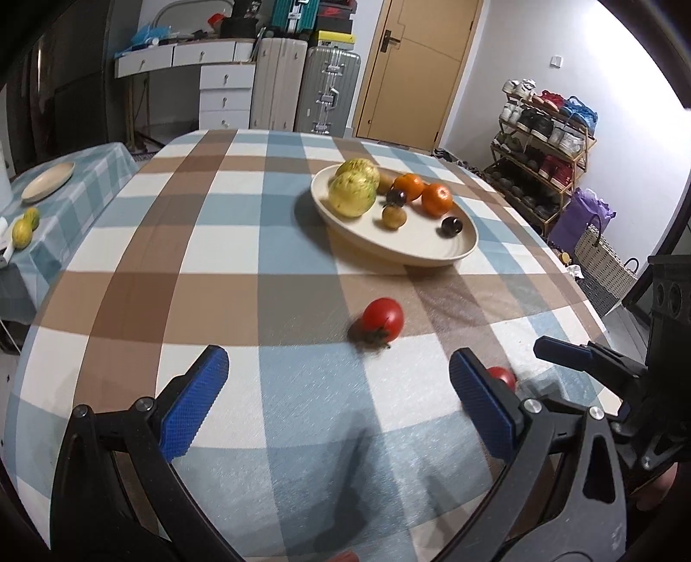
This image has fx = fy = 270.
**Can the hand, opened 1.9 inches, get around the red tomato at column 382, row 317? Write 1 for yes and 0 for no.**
1

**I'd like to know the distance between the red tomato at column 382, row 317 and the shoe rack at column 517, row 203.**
distance from the red tomato at column 382, row 317 to the shoe rack at column 517, row 203 is roughly 69.4 inches

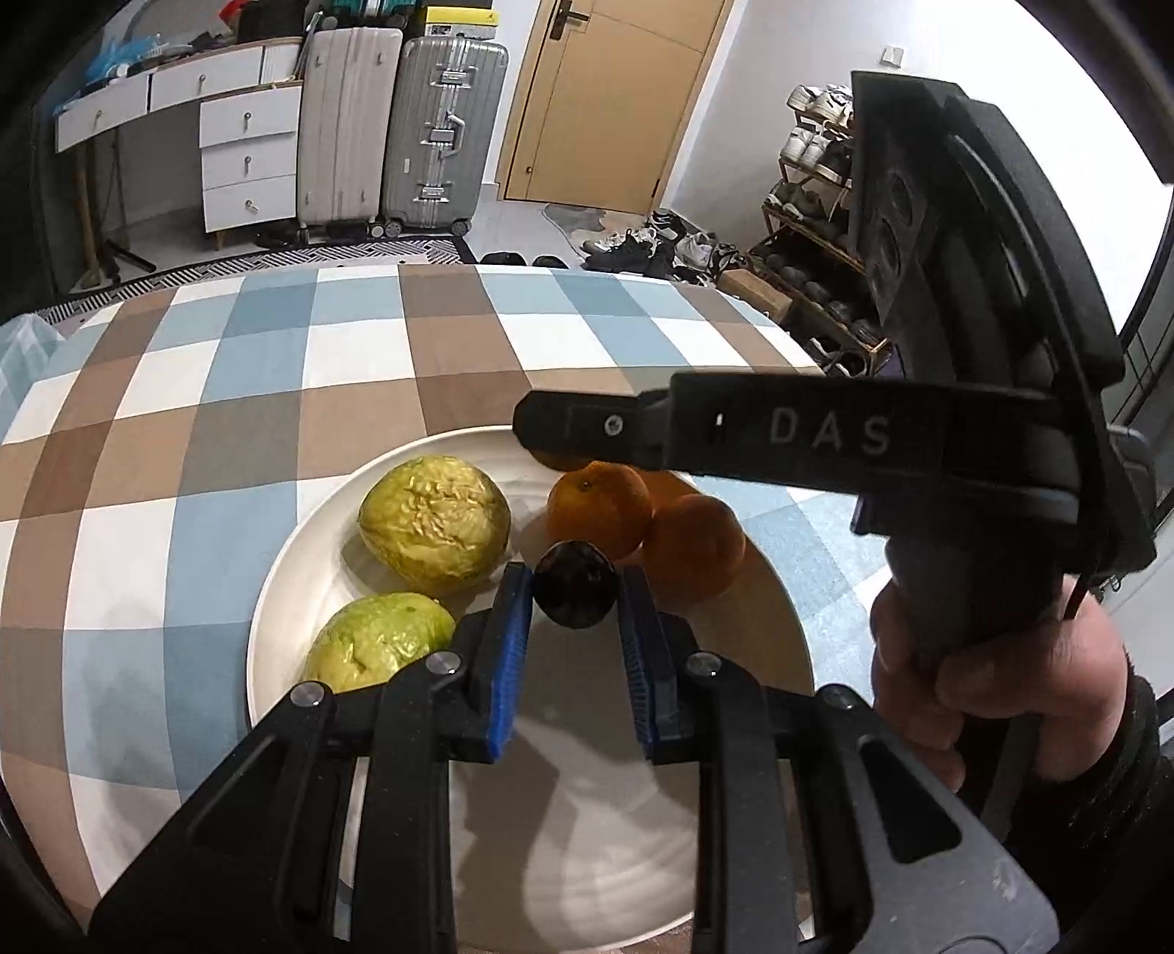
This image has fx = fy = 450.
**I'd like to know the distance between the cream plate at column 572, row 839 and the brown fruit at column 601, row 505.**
distance from the cream plate at column 572, row 839 to the brown fruit at column 601, row 505 is roughly 4.8 inches

